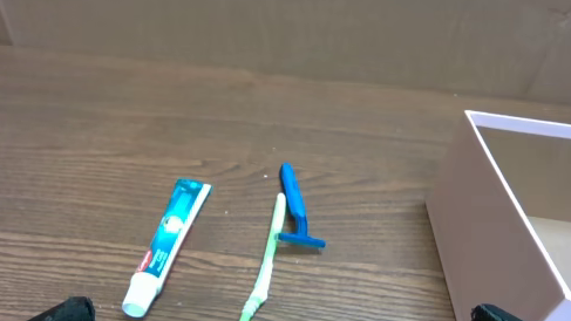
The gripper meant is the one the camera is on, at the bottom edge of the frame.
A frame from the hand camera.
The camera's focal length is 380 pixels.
Operator: how much further does the gripper need to advance to be level with the white-and-teal toothpaste tube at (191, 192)
A rough figure will do.
Robot: 233 millimetres.
Operator: how much further does the gripper need to advance to be level with the blue plastic razor
A rough figure will do.
Robot: 192 millimetres.
Operator: For the next grasp on the white-and-teal toothpaste tube, shift left or shift right?
Robot: Left.
Operator: What's the lateral misalignment of the blue plastic razor relative to the jaws? A rough figure will do.
Robot: 10 millimetres right.
